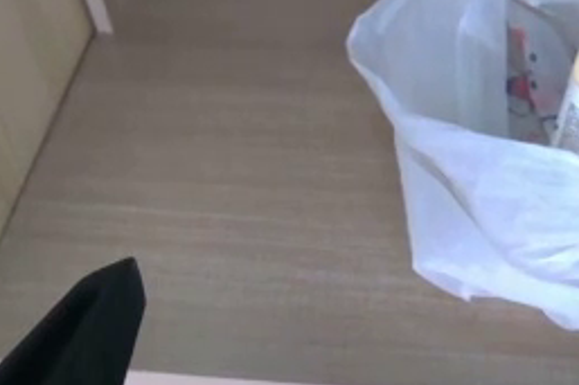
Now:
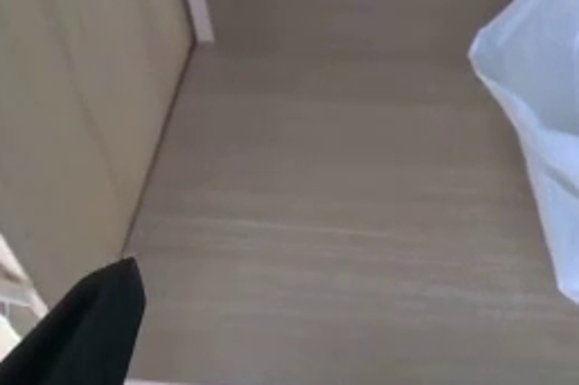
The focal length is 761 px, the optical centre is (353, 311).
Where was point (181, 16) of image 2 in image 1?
[75, 7]
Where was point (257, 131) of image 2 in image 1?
[147, 119]
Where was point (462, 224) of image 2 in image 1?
[338, 208]
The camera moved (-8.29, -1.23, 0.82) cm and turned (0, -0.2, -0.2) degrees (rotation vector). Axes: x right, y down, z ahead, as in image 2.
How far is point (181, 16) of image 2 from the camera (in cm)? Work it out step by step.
Same point in image 1: (75, 7)
Lens distortion: small
With the camera's turn undone = (75, 7) rotated by (0, 0.2, 0.2) degrees = (79, 6)
Shift in x = 79 - 181 = -102 px
Pixels from centre = 79 - 353 = -274 px
Depth = (focal length × move right - pixels from centre × move ahead) / shift = (761 × (-8.29) - (-274) × 0.82) / (-102) = (-6308.69 - (-224.68)) / (-102) = -6084.01 / (-102) = 59.6 cm
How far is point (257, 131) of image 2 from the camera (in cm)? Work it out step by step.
Same point in image 1: (147, 119)
Lens distortion: small
With the camera's turn undone = (147, 119) rotated by (0, 0.2, 0.2) degrees = (151, 118)
Shift in x = 151 - 257 = -106 px
Pixels from centre = 151 - 353 = -202 px
Depth = (focal length × move right - pixels from centre × move ahead) / shift = (761 × (-8.29) - (-202) × 0.82) / (-106) = (-6308.69 - (-165.64)) / (-106) = -6143.05 / (-106) = 58.0 cm
